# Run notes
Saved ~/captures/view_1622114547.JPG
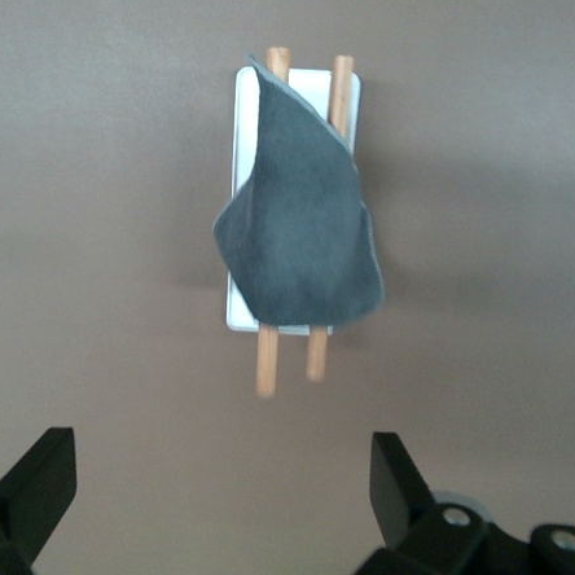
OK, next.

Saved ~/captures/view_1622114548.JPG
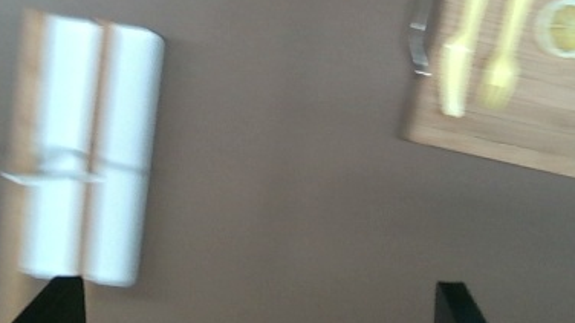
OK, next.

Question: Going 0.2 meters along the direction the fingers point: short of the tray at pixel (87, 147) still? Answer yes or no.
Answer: yes

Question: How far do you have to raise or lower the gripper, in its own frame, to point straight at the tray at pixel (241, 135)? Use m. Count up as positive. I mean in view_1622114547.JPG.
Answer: 0.157

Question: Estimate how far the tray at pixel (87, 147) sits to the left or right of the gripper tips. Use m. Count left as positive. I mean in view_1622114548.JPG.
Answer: 0.153

